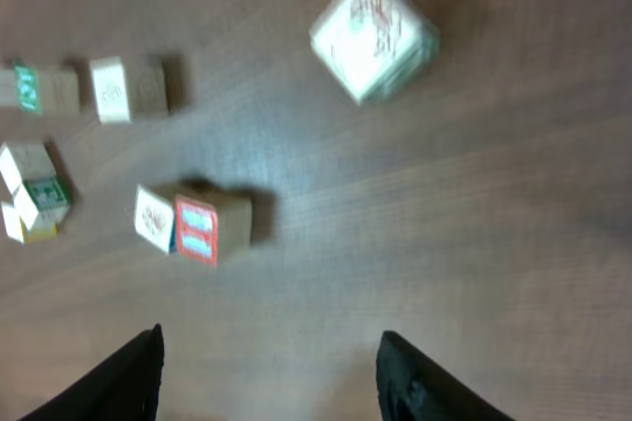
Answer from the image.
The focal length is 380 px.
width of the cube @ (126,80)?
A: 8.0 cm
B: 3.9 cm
B: 3.9 cm
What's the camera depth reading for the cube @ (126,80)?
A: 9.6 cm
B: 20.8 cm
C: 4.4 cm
B: 20.8 cm
